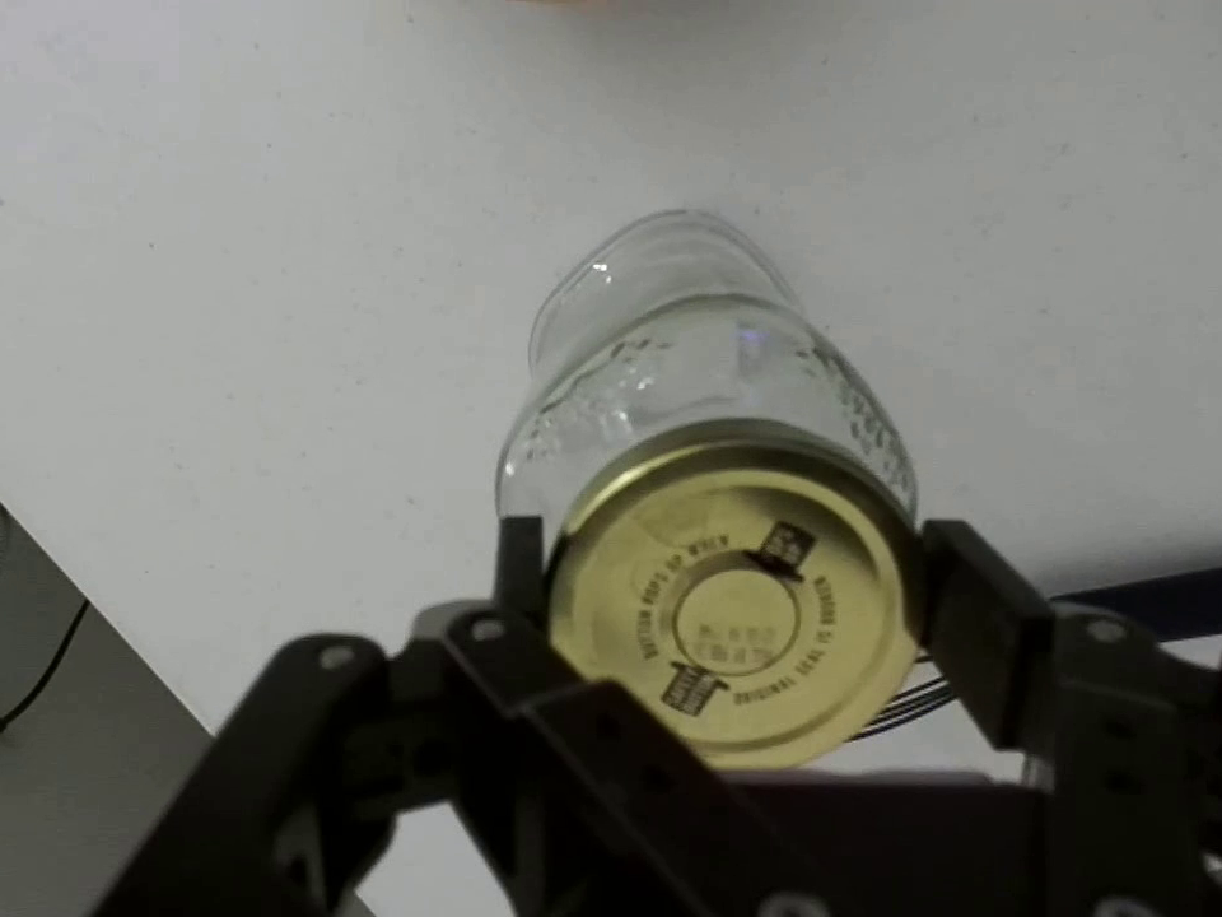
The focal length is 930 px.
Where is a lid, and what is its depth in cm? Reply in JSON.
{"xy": [733, 568], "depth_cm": 15.9}
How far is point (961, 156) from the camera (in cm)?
28.9
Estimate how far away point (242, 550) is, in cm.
36.0
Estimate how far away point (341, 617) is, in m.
0.370
